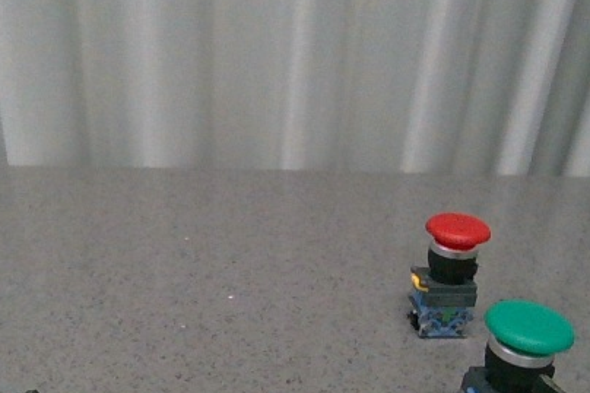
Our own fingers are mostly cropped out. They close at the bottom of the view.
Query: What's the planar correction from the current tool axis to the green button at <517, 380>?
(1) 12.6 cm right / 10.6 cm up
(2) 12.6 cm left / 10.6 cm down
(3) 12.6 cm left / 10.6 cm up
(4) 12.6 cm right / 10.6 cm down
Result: 4
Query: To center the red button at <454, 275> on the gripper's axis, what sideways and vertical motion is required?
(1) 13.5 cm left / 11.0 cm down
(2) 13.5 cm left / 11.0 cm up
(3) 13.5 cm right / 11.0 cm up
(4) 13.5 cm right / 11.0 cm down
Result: 4
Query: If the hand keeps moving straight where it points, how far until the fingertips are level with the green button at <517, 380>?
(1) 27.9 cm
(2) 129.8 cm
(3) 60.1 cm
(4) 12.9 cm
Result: 4
